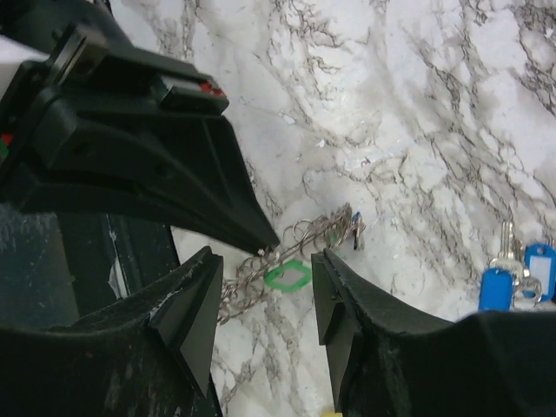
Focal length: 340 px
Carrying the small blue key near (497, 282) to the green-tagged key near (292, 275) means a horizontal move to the left in the frame.
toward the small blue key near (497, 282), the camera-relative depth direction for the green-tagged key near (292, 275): farther
